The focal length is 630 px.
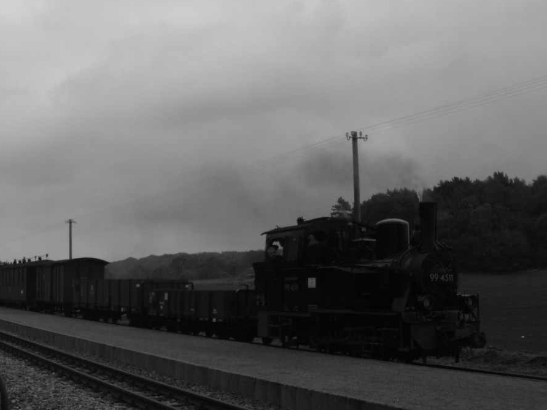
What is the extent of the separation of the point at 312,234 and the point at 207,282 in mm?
41543

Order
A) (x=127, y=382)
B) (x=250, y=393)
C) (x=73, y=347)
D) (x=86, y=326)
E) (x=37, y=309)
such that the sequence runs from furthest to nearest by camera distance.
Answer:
(x=37, y=309) → (x=86, y=326) → (x=73, y=347) → (x=127, y=382) → (x=250, y=393)

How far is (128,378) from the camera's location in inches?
517

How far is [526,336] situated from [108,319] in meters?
24.1

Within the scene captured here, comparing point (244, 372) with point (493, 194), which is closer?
point (244, 372)

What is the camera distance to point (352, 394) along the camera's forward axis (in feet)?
30.8

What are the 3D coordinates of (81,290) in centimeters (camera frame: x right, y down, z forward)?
(-1121, 498, 3628)

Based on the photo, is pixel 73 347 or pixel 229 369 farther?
pixel 73 347

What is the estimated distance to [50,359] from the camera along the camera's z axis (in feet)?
57.6

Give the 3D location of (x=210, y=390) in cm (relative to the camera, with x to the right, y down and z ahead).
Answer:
(-123, 364, 1225)

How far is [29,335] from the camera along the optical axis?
25393 millimetres

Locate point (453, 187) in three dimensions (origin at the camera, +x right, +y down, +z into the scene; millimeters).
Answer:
(13506, -1308, 47669)

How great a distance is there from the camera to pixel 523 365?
17.2 m

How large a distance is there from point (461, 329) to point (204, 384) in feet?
18.8

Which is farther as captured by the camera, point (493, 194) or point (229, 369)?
point (493, 194)

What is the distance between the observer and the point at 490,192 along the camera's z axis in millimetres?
47985

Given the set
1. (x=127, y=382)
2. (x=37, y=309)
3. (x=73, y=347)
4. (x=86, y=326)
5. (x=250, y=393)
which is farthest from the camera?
(x=37, y=309)

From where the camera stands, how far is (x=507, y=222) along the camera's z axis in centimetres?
4773

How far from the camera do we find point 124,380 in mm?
13354

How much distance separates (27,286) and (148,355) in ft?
109

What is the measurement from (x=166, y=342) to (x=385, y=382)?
10.7 m

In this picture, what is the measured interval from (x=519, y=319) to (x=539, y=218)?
23.3m

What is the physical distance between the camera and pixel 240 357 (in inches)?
600
